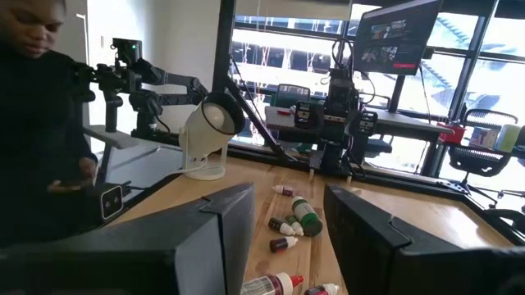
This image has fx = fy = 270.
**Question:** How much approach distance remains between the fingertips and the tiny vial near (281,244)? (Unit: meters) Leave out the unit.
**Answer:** 0.232

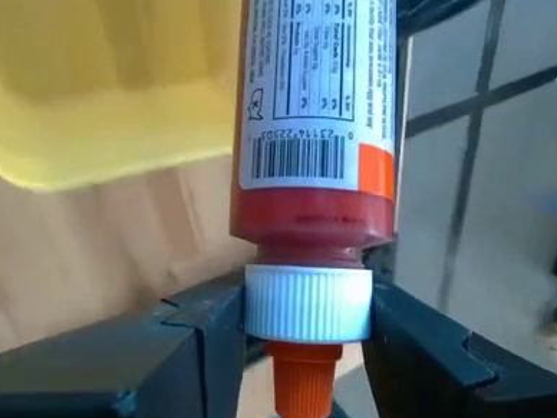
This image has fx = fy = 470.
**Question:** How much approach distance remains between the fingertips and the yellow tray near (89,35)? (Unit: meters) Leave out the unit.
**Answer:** 0.113

